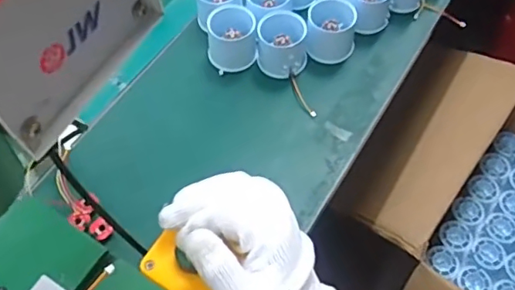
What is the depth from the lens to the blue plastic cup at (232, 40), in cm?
59.9
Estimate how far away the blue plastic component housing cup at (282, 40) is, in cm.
59.1
